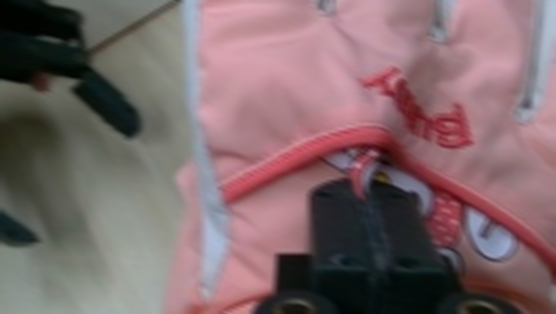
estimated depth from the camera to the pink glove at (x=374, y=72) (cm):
10.3
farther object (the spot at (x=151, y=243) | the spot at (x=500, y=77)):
spot at (x=151, y=243)
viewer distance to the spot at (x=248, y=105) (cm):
10.2
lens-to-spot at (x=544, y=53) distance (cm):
11.5
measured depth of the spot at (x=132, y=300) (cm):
26.0
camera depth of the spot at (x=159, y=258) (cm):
27.0
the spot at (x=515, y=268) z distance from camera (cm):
9.7
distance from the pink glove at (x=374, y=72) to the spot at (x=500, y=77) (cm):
2.8
